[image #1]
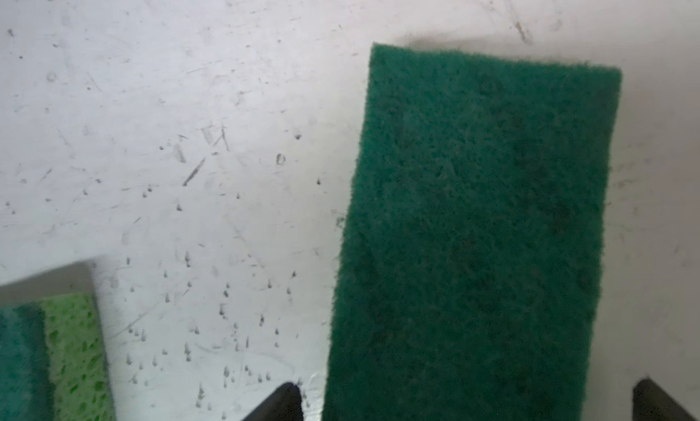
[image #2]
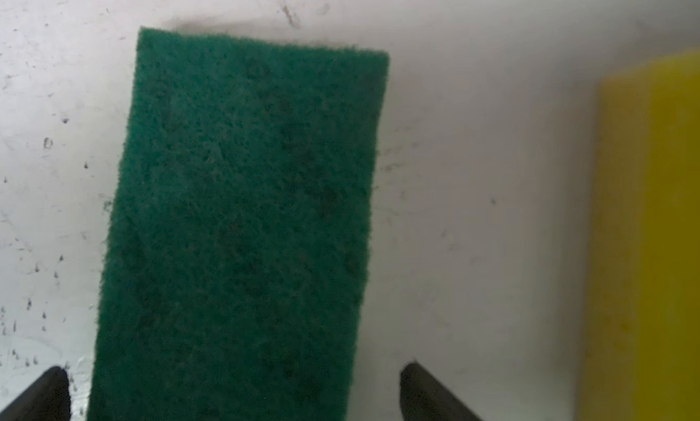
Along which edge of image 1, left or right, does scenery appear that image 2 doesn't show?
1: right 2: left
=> 2
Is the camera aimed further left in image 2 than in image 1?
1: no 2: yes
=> 1
